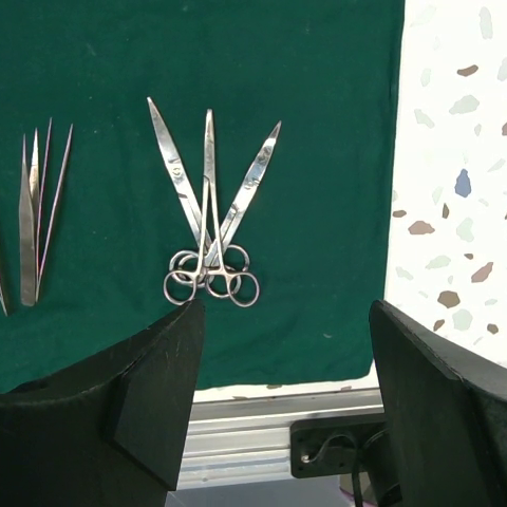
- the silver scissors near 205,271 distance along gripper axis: 4.3 inches
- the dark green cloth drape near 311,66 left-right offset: 0.6 inches right
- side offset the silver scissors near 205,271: 2.4 inches left
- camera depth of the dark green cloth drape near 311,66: 10.3 inches
